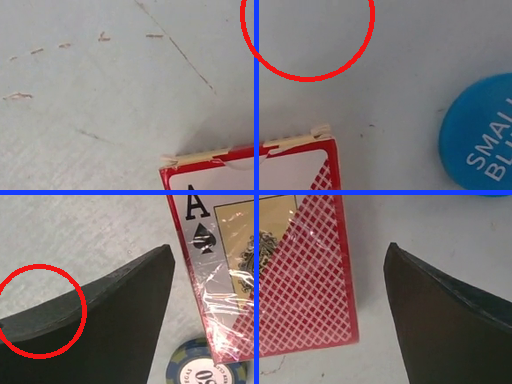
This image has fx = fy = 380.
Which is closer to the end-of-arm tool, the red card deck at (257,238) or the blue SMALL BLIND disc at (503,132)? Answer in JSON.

{"estimate": "red card deck"}

